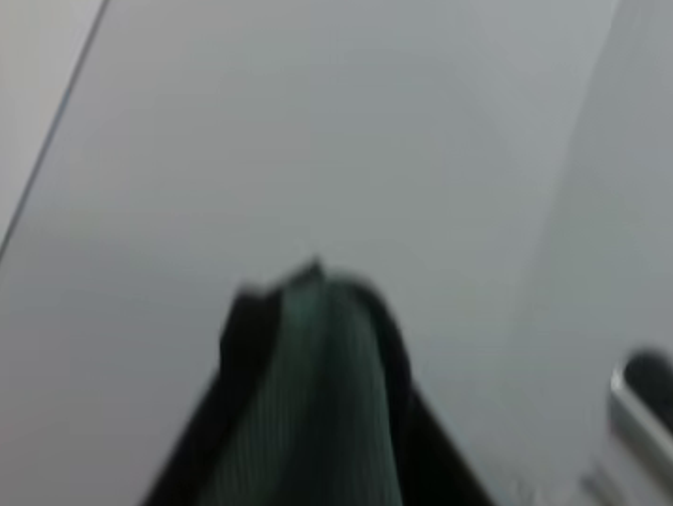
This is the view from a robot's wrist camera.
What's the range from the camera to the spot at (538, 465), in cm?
137.4 centimetres
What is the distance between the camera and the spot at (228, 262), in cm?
85.0 centimetres
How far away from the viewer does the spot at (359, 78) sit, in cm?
87.8 centimetres
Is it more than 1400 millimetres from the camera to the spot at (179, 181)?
no
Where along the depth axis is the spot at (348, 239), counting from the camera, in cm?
86.2 centimetres
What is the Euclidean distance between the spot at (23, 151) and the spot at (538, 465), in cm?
79.3 centimetres
